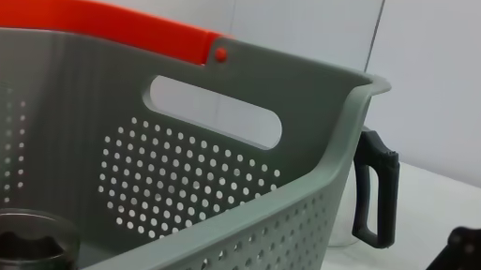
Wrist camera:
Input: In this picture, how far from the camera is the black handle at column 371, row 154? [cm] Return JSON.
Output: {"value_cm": 51}
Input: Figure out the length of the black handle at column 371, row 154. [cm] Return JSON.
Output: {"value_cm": 10}
